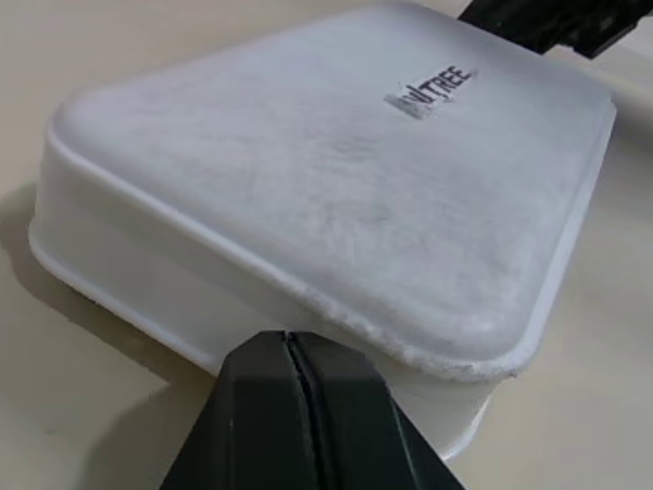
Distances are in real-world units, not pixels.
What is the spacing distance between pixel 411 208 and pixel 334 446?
0.207 ft

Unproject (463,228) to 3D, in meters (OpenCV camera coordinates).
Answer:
(0.022, -0.002, 0.123)

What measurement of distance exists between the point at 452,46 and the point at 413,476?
17.1 centimetres

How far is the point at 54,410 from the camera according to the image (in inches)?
4.11

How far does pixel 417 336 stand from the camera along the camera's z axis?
0.322ft

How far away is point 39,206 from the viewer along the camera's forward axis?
0.116 meters

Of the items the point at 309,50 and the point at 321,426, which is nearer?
the point at 321,426

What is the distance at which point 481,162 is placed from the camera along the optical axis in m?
0.150

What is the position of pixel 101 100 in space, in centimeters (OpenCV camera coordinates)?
(-3.7, -2.4, 11.9)

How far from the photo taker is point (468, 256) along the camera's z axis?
116 mm

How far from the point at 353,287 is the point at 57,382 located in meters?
0.049

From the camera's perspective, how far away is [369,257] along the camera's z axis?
0.349ft

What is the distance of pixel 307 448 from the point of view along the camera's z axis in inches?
2.62

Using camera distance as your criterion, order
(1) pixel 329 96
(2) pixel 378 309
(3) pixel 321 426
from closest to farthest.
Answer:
(3) pixel 321 426 → (2) pixel 378 309 → (1) pixel 329 96

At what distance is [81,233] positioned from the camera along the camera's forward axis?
0.370 ft

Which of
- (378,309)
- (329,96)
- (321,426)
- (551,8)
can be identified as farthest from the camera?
(551,8)

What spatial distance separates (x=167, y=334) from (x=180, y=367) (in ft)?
0.039

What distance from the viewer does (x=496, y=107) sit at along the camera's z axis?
18.4cm

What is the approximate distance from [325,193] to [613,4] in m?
0.214

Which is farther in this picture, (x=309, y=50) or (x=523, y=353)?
(x=309, y=50)

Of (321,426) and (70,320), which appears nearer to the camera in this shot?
(321,426)

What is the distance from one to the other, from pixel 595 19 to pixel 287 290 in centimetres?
23.1

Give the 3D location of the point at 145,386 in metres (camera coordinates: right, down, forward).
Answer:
(-0.030, 0.023, 0.115)
